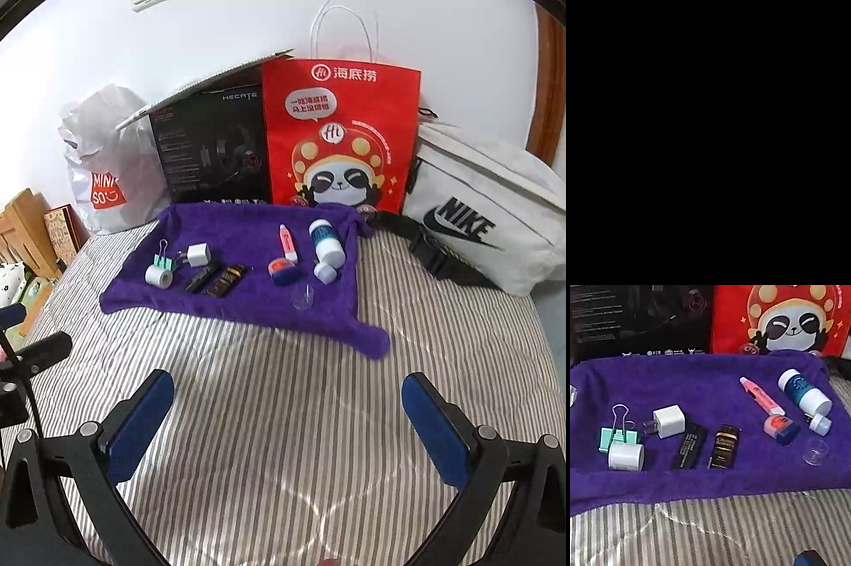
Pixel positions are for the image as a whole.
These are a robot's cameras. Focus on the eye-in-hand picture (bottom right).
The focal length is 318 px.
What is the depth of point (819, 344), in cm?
45.2
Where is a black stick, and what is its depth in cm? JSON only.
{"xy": [689, 447], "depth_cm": 33.9}
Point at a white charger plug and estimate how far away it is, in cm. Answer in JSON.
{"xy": [667, 421], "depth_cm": 34.6}
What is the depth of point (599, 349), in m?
0.437
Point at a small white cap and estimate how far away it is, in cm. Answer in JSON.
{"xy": [821, 424], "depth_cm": 35.4}
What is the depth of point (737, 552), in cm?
27.9
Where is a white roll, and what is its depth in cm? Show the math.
Pixel: (626, 457)
Endpoints: (608, 456), (643, 458)
Size in pixels = sqrt((643 - 608)**2 + (458 - 456)**2) = 35 px
True size ~ 3.6 cm
Distance from the camera = focal length * true size / size in pixels = 318 * 3.6 / 35 = 32.7 cm
